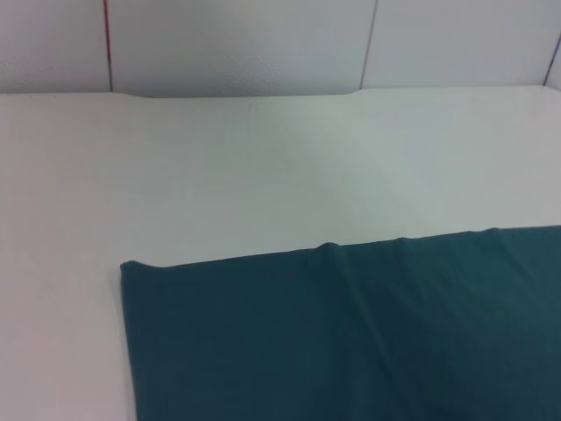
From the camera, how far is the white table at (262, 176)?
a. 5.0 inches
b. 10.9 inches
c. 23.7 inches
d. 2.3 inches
c
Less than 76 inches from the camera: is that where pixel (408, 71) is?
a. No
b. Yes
b
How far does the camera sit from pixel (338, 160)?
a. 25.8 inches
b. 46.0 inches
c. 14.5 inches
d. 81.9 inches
a
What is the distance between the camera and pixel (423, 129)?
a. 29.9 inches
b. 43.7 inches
a
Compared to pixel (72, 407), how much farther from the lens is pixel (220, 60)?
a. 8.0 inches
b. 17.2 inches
b
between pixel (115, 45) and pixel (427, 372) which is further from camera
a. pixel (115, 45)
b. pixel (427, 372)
a
